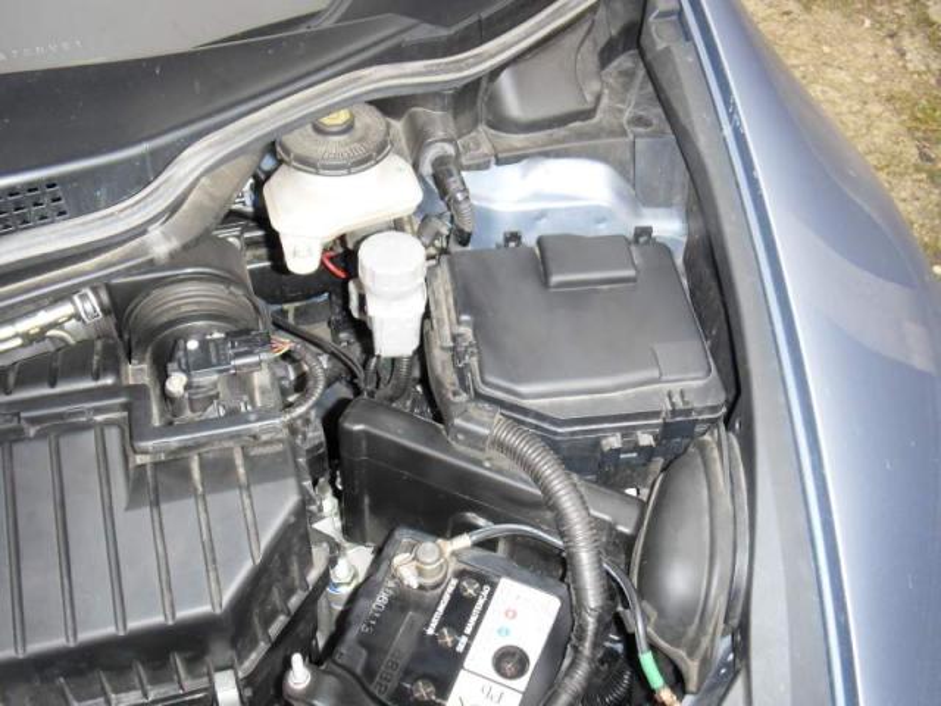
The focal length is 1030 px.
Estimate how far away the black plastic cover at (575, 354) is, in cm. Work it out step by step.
Edge pixels: (427, 350), (709, 352)
True size ~ 23.1 cm
Size in the image = sqrt((709 - 427)**2 + (352 - 350)**2) = 282 px
Distance from the camera = focal length * true size / size in the image = 1030 * 23.1 / 282 = 84.4 cm
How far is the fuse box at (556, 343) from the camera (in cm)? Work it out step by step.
Edge pixels: (430, 376), (720, 378)
True size ~ 23.8 cm
Size in the image = sqrt((720 - 430)**2 + (378 - 376)**2) = 290 px
Distance from the camera = focal length * true size / size in the image = 1030 * 23.8 / 290 = 84.5 cm
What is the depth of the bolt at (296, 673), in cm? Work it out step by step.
Edge pixels: (298, 652), (298, 690)
True size ~ 2.4 cm
Size in the image = 690 - 652 = 38 px
Distance from the camera = focal length * true size / size in the image = 1030 * 2.4 / 38 = 65.1 cm
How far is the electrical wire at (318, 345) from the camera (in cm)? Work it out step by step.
Edge pixels: (271, 313), (366, 386)
True size ~ 10.0 cm
Size in the image = sqrt((366 - 271)**2 + (386 - 313)**2) = 120 px
Distance from the camera = focal length * true size / size in the image = 1030 * 10.0 / 120 = 85.8 cm
